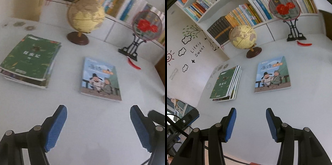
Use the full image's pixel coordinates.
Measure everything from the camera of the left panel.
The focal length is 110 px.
Prompt: Is the globe at pixel column 85, row 14 less than 0.2 m from the camera? Reply YES or NO.
Response: NO

Prompt: Is the green-cover book at pixel column 30, row 56 less than 0.26 m from the camera? Reply YES or NO.
Response: NO

Prompt: Is the single blue-cover book at pixel column 99, row 79 less than 0.77 m from the camera? Reply YES or NO.
Response: YES

Prompt: Is the white table at pixel column 98, row 127 less than 0.2 m from the camera? Reply YES or NO.
Response: NO

Prompt: Is the black stand at pixel column 134, row 46 less than 0.79 m from the camera? Reply YES or NO.
Response: YES

Prompt: Is the point at column 79, row 58 less than 0.9 m from the camera? Reply YES or NO.
Response: YES

Prompt: What's the range from the camera to the point at column 130, row 48 in m? Reply in plain English.
Response: 0.667 m from the camera.

